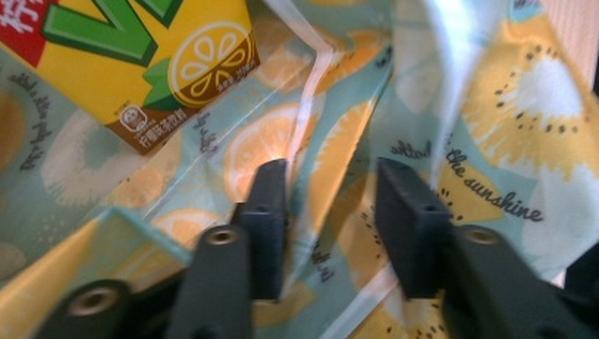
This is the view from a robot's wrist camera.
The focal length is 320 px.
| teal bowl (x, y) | No teal bowl in view |
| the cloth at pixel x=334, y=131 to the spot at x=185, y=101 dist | 2.2in |
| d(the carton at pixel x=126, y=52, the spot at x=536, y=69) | 4.7in |
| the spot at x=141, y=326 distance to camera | 2.3in |
